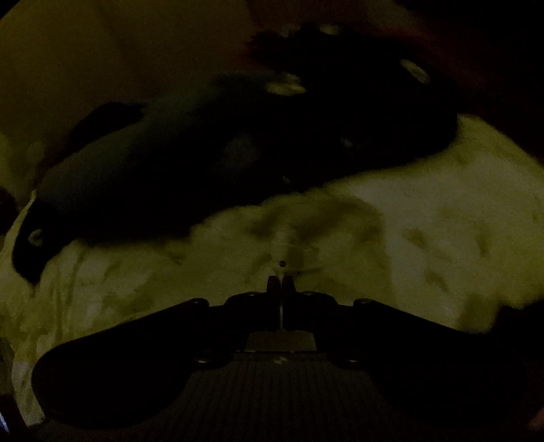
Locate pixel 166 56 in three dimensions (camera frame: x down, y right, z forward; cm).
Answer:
(-94.1, -61.9, 110.6)

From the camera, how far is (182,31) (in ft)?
3.37

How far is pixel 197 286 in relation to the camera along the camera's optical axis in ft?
1.15

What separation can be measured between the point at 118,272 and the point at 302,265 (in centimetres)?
33.5

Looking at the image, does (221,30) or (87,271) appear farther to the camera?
(221,30)

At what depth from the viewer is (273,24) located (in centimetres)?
116.1

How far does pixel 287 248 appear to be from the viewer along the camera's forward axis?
1.059 ft

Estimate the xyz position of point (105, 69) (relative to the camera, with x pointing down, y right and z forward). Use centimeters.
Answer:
(-87.8, -97.2, 99.3)

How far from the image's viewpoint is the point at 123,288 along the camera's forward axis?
1.224 feet

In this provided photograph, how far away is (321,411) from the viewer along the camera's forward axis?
0.129 ft

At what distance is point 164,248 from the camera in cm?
40.4

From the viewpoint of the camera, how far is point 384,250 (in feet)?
0.93

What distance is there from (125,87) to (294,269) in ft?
4.92

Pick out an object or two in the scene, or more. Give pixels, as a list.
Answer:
- dark garment (211, 163)

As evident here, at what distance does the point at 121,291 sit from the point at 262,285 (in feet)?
0.86

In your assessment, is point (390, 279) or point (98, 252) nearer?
point (390, 279)

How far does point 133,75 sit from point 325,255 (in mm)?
1489

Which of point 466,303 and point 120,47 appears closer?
point 466,303
